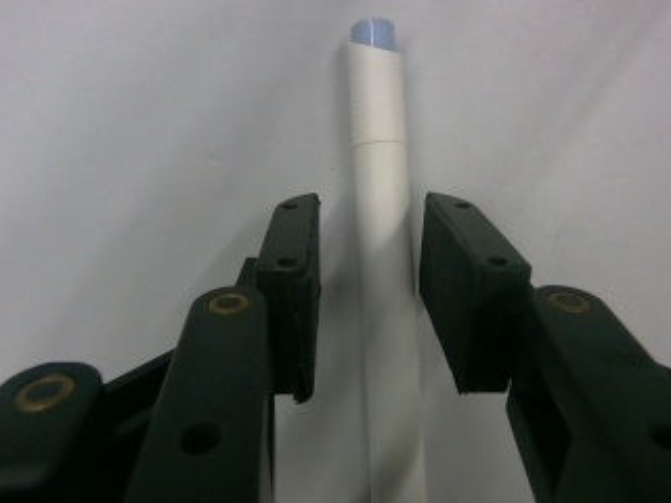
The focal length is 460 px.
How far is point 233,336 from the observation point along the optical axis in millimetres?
66

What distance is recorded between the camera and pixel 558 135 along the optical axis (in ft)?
0.37

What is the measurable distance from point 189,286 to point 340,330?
0.131ft

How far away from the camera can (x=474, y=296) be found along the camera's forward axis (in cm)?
7.2

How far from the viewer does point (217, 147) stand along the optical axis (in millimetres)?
115

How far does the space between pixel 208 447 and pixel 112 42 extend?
0.355 ft

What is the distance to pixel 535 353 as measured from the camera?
0.218 feet

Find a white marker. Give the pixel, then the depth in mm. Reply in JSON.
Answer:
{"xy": [384, 242], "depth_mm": 104}

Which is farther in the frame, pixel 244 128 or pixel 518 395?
pixel 244 128

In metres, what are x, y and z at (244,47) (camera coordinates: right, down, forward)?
(-0.023, -0.052, 0.115)

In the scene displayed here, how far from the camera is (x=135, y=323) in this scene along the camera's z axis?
0.383 feet

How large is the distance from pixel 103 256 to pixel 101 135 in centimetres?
3.1

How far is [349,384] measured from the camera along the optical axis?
0.12m

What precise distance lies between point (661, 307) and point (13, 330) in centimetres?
16.5

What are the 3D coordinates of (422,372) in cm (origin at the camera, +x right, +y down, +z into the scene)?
(2.2, 3.0, 11.4)

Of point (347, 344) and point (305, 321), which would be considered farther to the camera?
point (347, 344)

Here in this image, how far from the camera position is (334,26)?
114 millimetres
